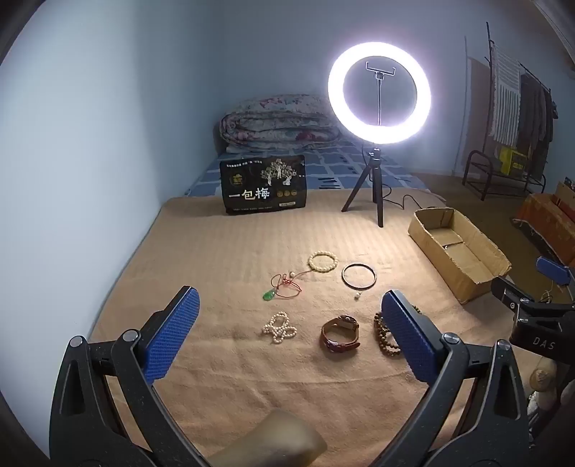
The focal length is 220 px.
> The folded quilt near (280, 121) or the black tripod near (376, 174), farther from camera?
folded quilt
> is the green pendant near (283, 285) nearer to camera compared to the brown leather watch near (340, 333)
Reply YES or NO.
NO
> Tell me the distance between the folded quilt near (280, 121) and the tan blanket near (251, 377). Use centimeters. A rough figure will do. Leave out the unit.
119
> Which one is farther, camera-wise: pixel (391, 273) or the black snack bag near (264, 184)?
black snack bag near (264, 184)
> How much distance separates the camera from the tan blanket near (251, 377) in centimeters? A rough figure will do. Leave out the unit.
25
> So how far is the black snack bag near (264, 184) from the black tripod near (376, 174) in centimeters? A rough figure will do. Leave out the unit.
30
